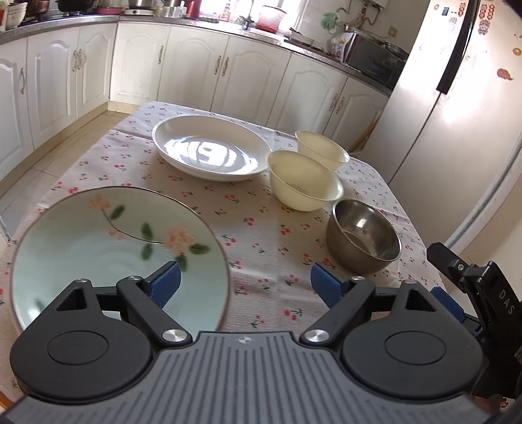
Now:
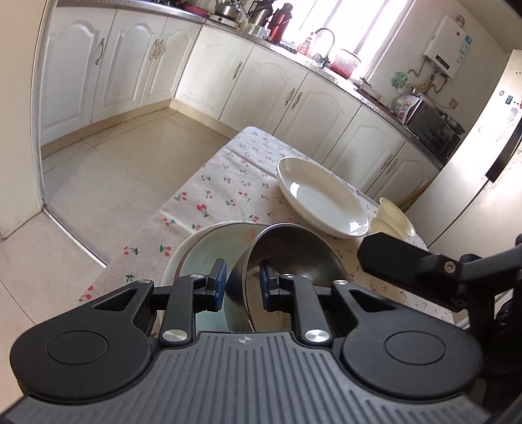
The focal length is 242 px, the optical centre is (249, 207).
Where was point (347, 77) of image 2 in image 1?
[275, 31]
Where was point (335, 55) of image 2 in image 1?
[258, 13]
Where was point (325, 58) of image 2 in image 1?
[248, 18]
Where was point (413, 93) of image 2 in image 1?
[346, 30]
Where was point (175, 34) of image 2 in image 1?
[92, 40]
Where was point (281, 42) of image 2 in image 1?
[200, 16]
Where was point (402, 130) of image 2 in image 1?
[341, 68]
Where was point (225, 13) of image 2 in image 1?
[139, 4]
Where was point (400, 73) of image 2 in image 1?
[329, 14]
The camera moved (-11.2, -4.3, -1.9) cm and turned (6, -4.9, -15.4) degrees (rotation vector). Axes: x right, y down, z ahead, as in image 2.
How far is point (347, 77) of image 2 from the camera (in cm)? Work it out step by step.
Match in image 1: (275, 31)
Lens distortion: too large to triangulate
Depth ≈ 154.1 cm
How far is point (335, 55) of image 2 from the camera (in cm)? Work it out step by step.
Match in image 1: (258, 13)
Lens distortion: too large to triangulate
Depth ≈ 148.2 cm
